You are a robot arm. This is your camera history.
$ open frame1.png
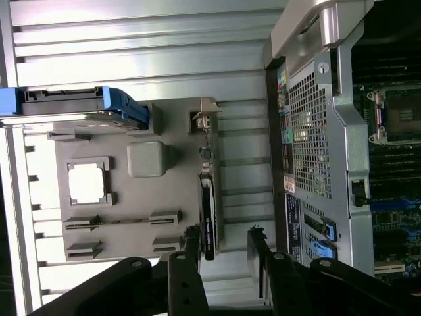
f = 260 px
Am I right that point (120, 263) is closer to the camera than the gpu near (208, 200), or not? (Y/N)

Y

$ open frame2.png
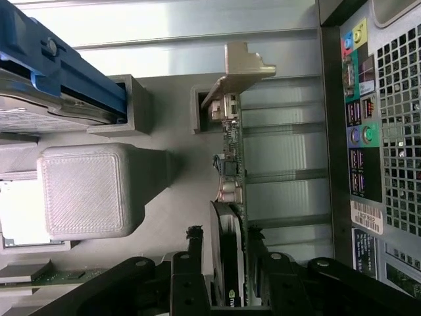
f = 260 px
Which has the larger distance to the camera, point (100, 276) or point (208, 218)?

point (208, 218)

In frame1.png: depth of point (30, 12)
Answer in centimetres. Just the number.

34.4

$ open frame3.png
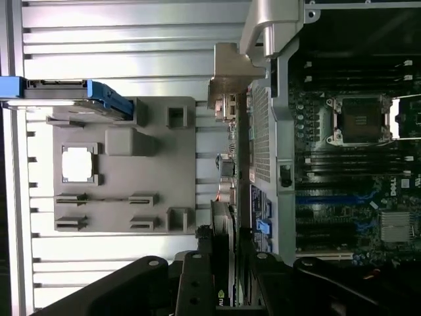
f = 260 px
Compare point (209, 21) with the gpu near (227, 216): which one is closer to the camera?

gpu near (227, 216)

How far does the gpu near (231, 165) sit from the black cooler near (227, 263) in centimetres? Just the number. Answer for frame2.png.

5.4

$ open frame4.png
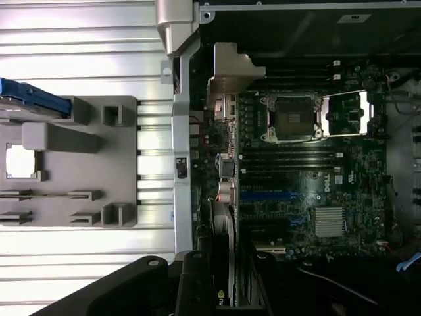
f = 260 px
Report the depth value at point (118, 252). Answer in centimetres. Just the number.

41.7

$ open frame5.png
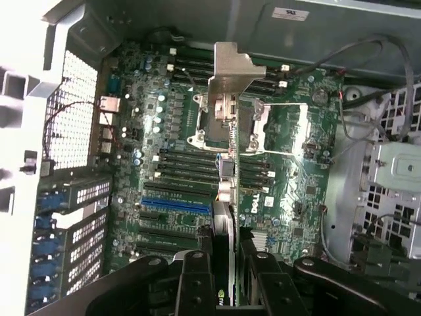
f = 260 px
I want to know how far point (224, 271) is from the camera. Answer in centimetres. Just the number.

13.1

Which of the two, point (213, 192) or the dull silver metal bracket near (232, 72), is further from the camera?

point (213, 192)

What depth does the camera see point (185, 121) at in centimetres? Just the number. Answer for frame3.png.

35.6

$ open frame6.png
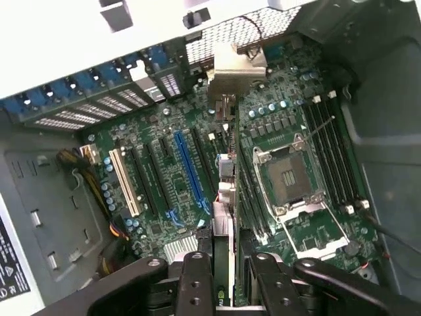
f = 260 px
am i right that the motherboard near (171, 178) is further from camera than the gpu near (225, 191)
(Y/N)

Y

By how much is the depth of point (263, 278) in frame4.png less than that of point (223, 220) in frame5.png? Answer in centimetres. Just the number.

5.2

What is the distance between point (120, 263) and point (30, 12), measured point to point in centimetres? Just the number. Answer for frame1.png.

39.9

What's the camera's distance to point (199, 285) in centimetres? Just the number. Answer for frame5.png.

8.4

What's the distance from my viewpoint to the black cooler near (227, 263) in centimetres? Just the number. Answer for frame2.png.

14.1

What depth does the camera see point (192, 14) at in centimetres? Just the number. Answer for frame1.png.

34.3

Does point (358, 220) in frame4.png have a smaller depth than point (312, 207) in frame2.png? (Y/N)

N

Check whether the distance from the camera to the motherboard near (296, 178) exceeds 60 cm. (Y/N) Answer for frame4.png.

N

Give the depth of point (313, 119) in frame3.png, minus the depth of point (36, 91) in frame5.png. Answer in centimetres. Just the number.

17.9

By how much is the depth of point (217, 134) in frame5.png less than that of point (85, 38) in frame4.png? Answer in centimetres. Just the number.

7.2

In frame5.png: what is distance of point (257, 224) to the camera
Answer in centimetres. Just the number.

34.8

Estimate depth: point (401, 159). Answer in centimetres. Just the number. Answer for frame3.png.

38.0

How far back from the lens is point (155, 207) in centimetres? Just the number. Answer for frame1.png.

34.8

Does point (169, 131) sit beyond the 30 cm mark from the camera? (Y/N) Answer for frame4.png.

Y

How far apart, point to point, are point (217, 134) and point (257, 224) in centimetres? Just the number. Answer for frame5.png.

13.3

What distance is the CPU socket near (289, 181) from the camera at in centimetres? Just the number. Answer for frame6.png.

33.2

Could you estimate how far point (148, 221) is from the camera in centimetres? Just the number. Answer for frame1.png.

32.5

